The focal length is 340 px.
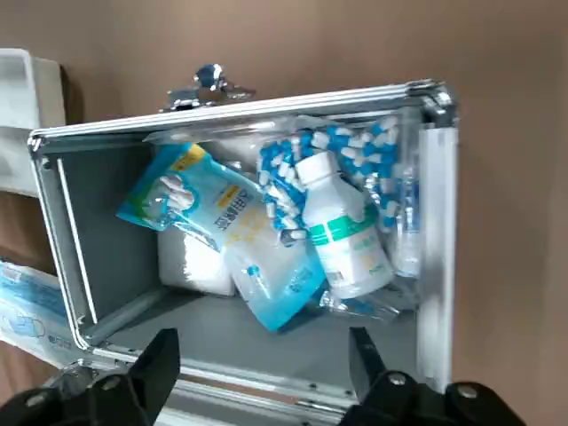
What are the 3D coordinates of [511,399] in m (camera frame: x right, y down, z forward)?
(0.178, 0.146, 0.269)

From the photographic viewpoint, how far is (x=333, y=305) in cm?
26.1

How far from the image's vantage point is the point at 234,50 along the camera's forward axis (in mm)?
282

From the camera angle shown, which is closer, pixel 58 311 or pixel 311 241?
pixel 311 241

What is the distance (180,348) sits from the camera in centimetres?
24.4

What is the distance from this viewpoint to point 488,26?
0.219 m

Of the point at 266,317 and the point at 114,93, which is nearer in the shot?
the point at 266,317

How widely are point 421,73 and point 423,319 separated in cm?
16.9

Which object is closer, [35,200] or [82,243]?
[82,243]

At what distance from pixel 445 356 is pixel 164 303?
24.3cm

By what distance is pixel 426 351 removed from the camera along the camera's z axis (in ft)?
0.533

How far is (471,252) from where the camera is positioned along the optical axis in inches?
9.93

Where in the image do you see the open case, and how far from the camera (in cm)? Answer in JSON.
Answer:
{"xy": [106, 239], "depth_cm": 26.7}

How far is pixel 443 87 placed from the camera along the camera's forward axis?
130 millimetres

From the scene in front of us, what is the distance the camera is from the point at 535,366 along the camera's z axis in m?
0.257

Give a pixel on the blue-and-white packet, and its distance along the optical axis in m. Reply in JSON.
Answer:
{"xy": [233, 213], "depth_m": 0.268}

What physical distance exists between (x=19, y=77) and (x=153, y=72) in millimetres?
178

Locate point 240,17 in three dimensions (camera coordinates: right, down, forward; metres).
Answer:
(-0.035, -0.158, 0.274)

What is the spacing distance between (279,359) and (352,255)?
8.2 centimetres
